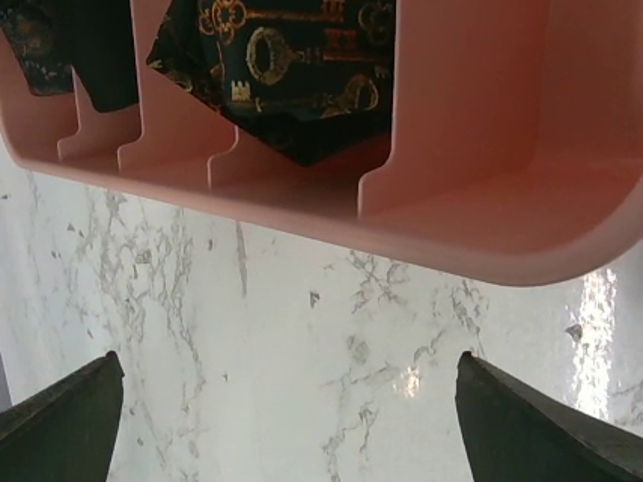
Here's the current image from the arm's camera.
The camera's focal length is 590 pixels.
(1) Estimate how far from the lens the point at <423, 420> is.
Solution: Approximately 23.4 cm.
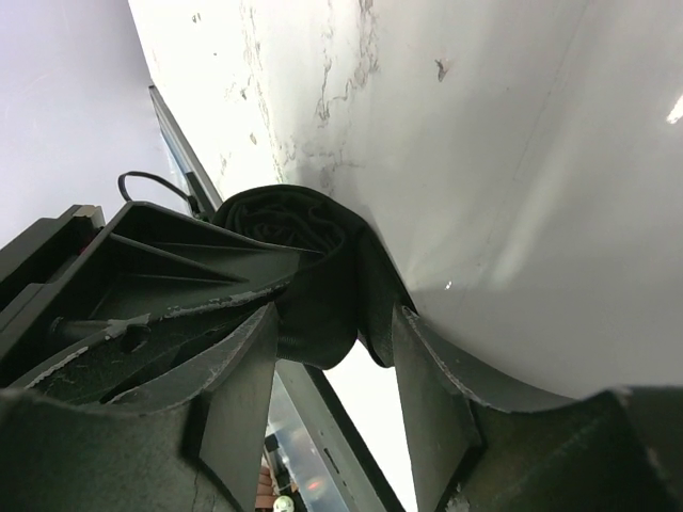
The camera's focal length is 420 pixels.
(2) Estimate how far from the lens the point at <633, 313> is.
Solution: Approximately 7.3 cm.
